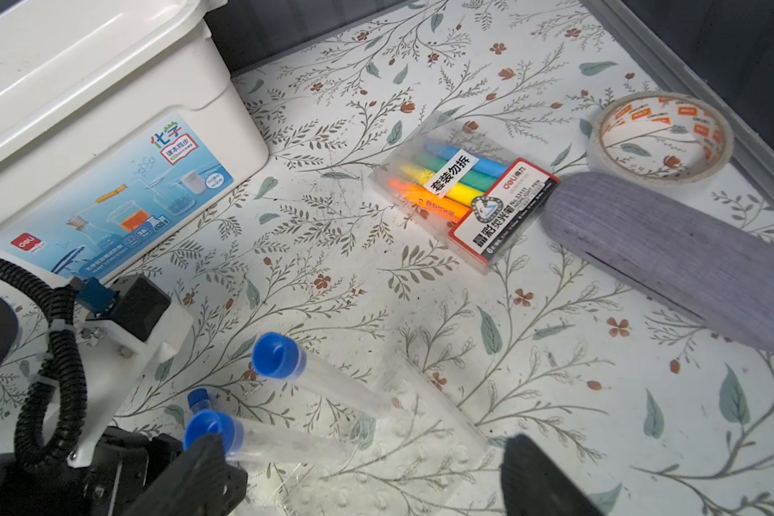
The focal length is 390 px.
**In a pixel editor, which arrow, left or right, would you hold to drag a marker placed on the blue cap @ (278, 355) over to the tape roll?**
right

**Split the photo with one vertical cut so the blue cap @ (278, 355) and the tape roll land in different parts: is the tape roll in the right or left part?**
right

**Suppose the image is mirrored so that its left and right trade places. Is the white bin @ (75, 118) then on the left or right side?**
right

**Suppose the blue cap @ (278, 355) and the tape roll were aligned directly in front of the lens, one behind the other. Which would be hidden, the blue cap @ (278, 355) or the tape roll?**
the tape roll

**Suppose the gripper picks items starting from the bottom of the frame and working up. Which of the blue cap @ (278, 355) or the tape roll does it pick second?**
the tape roll

